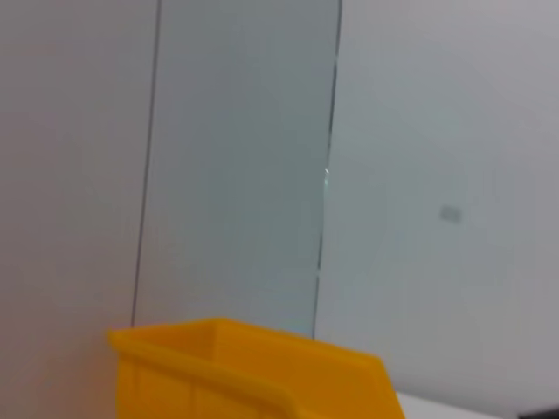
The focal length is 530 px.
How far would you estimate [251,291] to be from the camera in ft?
2.295

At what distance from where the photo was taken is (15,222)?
0.412m

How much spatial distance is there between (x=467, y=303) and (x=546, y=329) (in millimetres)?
104

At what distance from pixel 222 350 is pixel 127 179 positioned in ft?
0.642

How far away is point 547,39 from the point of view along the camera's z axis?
74.5 cm

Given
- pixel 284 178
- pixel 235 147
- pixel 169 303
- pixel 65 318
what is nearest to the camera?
pixel 65 318

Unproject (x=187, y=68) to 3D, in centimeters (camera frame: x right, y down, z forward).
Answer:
(-9.1, -15.1, 56.1)

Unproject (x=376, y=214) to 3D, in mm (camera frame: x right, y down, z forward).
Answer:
(162, 4, 843)

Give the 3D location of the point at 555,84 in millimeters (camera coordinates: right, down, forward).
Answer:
(387, -175, 737)

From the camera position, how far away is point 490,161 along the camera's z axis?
2.528 feet

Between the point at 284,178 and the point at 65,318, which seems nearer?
the point at 65,318

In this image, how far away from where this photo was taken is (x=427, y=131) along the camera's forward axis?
0.813 meters

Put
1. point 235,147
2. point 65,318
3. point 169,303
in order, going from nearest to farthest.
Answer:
point 65,318 → point 169,303 → point 235,147

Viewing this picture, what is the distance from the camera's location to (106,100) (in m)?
0.476

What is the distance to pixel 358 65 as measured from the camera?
34.06 inches

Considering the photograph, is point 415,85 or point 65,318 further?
point 415,85

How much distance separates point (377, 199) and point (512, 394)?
334mm

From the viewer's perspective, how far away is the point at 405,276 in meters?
0.818

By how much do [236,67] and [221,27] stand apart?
0.161 ft

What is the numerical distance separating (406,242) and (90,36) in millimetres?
547

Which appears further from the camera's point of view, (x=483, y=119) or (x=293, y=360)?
(x=483, y=119)

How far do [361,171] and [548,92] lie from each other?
282mm

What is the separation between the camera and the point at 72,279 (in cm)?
45.8
